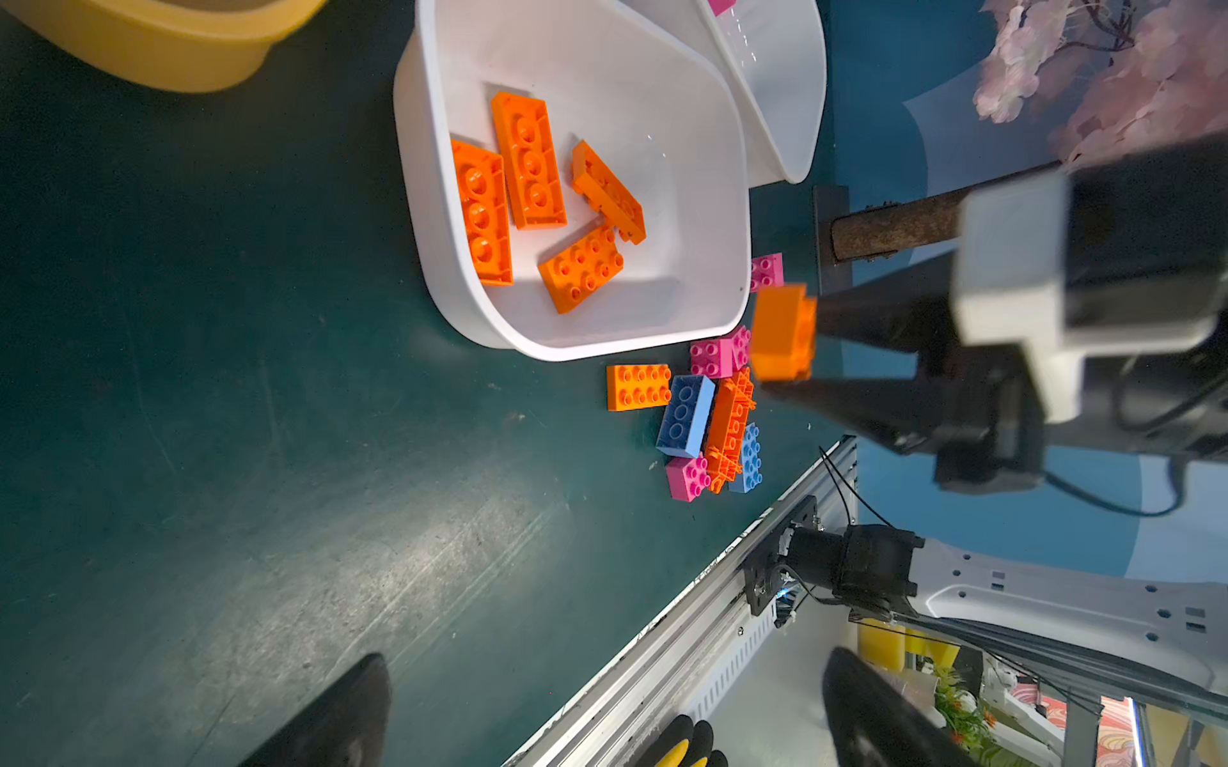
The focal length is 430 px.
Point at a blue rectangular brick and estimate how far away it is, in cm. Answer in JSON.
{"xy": [692, 392], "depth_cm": 36.2}
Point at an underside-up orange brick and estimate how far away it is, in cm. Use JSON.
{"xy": [782, 333], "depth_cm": 18.4}
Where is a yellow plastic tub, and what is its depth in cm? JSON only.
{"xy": [194, 46], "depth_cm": 12.3}
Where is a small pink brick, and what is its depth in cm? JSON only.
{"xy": [765, 267], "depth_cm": 44.3}
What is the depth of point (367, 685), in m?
0.09
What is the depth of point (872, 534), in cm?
47.5
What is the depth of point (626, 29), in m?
0.24
